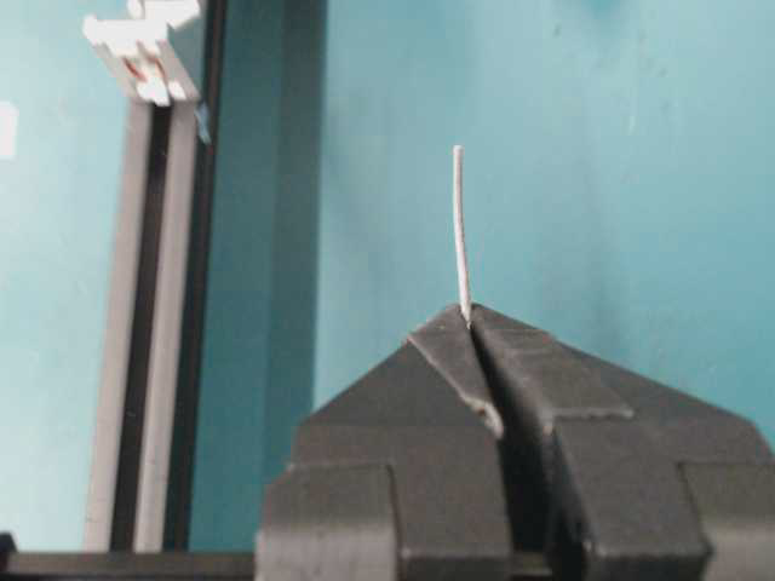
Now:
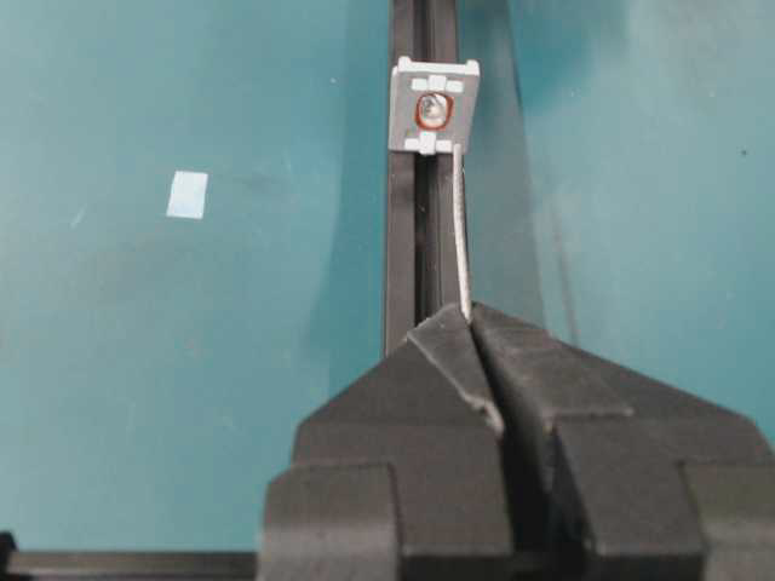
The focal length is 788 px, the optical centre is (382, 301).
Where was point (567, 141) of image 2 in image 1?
[369, 38]
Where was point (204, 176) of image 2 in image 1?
[13, 110]
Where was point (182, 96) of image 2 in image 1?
out of view
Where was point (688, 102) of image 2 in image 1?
out of view
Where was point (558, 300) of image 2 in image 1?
[335, 219]
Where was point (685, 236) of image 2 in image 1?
[473, 140]
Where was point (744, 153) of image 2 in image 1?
[556, 35]
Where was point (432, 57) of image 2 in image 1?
out of view
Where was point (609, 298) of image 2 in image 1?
[385, 213]
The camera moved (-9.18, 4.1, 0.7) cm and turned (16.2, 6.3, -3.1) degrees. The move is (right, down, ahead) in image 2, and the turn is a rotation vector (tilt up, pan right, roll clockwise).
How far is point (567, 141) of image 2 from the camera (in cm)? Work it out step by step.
Same point in image 1: (369, 38)
Lens distortion: small
Without the rotation = (369, 38) rotated by (-16.2, -6.3, 3.1) degrees = (292, 266)
Parallax in x = 292 - 567 = -275 px
Pixels from centre = 292 - 382 = -90 px
Depth = (focal length * move right - pixels from centre * move ahead) / parallax = (788 * (-9.18) - (-90) * 0.7) / (-275) = (-7233.84 - (-63)) / (-275) = -7170.84 / (-275) = 26.1 cm
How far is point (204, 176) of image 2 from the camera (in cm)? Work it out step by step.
Same point in image 1: (13, 110)
Lens distortion: small
Without the rotation = (13, 110) rotated by (-16.2, -6.3, 3.1) degrees = (-80, 310)
Parallax in x = -80 - 204 = -284 px
Pixels from centre = -80 - 382 = -462 px
Depth = (focal length * move right - pixels from centre * move ahead) / parallax = (788 * (-9.18) - (-462) * 0.7) / (-284) = (-7233.84 - (-323.4)) / (-284) = -6910.44 / (-284) = 24.3 cm
